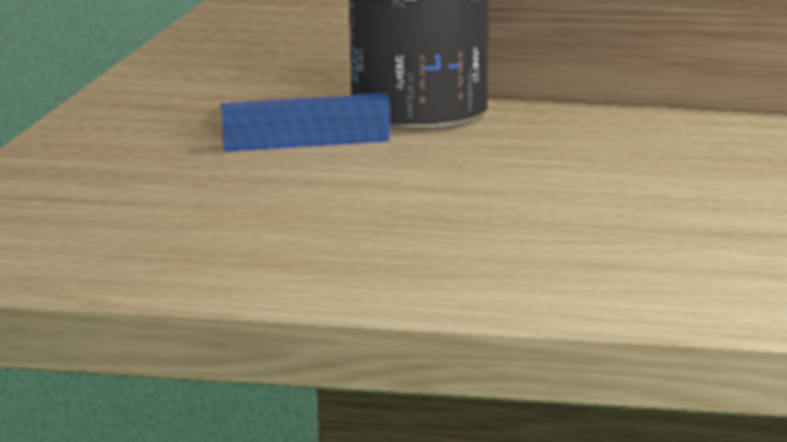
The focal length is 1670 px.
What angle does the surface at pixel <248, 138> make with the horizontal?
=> 90 deg.
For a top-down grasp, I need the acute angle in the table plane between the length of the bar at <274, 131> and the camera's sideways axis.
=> 10 deg.
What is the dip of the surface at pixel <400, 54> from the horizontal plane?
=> 90 deg.
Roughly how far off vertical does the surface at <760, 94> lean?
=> 0 deg.
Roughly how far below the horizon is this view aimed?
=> 20 deg.
